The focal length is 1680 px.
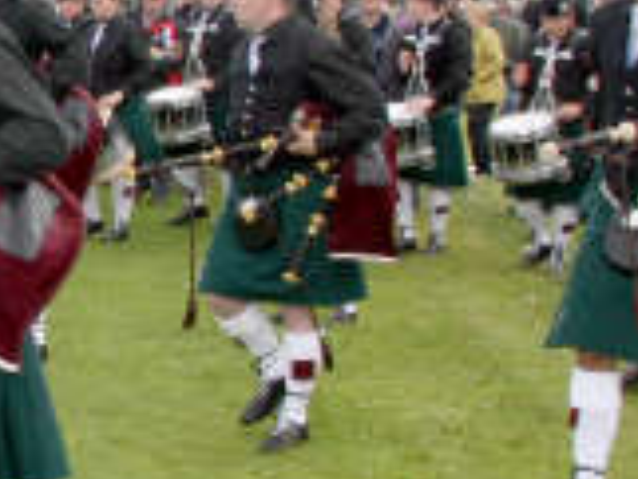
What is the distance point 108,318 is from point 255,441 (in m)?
3.37

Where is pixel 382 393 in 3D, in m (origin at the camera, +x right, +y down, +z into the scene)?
(0.33, 0.84, 9.41)

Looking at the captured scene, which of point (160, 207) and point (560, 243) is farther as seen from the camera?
point (160, 207)

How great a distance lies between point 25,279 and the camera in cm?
464

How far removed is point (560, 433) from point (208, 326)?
3.23 metres

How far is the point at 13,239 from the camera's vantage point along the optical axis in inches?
182

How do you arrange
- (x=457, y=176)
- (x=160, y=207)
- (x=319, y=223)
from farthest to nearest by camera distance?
(x=160, y=207) → (x=457, y=176) → (x=319, y=223)

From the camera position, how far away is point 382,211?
8.38m

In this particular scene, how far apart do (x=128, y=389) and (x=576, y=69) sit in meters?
4.40

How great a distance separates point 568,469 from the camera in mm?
7928

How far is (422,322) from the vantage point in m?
11.6

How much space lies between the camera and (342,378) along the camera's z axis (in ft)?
32.0

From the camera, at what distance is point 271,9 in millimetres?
8217

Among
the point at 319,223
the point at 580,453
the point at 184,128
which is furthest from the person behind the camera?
the point at 184,128

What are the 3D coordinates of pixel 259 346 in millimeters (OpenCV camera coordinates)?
(-301, 538, 8581)

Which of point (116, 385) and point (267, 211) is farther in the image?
point (116, 385)

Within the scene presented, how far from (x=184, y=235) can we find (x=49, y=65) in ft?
16.2

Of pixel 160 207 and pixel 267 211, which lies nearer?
pixel 267 211

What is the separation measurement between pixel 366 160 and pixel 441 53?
599 cm

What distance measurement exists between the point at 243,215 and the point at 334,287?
621 millimetres

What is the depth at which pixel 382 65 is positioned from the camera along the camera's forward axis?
1505 centimetres

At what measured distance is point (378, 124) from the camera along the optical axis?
8.17 m

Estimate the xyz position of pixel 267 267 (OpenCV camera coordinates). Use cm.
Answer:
(-24, 13, 802)
